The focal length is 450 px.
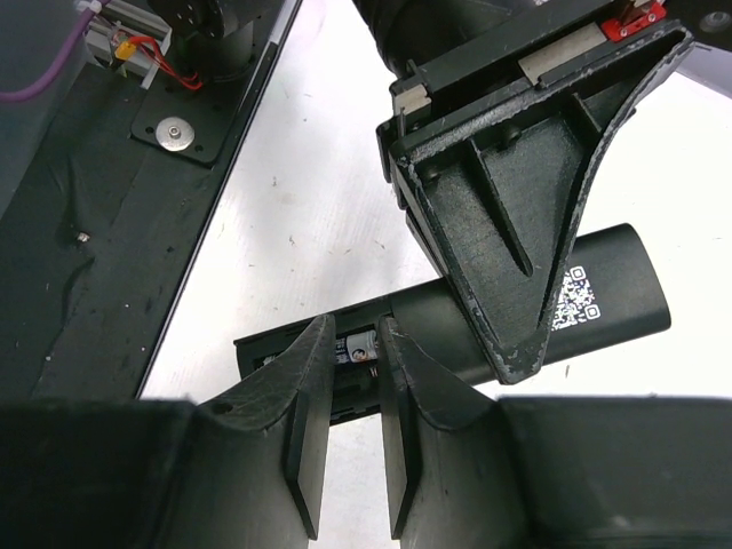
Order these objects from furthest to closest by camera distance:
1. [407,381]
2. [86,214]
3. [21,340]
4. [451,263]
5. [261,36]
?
[261,36] → [86,214] → [21,340] → [451,263] → [407,381]

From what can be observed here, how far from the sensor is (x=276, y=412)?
72 millimetres

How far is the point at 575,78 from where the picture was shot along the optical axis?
138 millimetres

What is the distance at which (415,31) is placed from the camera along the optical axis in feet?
0.526

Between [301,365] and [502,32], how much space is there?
11.7 centimetres

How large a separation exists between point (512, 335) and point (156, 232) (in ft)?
0.983

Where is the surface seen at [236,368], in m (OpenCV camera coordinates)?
(-0.099, 0.074, 0.348)

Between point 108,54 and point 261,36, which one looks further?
point 261,36

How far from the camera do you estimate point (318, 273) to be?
1.242 feet

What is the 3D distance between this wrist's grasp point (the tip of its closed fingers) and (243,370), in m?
0.048

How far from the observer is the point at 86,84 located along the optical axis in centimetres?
36.0

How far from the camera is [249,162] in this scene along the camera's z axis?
0.383m

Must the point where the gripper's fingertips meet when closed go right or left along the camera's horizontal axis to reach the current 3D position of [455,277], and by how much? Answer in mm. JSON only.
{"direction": "right", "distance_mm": 33}

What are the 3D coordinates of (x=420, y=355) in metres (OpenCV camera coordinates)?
(0.014, 0.020, 0.109)

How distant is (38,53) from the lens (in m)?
0.356

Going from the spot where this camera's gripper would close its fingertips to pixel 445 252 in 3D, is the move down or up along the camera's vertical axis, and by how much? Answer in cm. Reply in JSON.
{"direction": "up", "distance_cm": 2.5}

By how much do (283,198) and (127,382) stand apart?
0.186 metres

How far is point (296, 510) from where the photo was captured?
0.216ft

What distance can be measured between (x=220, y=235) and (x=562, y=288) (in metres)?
0.287

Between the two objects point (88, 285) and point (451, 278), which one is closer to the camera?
point (451, 278)

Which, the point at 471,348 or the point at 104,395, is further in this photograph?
the point at 104,395

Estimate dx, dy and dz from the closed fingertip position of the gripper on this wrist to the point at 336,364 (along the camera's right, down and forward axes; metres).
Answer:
(-0.007, 0.014, 0.010)

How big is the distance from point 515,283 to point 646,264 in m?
0.047

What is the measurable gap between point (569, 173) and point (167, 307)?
29.9cm

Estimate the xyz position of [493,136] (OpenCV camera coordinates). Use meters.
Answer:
(0.042, -0.044, 0.146)

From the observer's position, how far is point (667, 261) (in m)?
0.475

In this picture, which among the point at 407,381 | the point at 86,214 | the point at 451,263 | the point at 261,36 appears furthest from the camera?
the point at 261,36
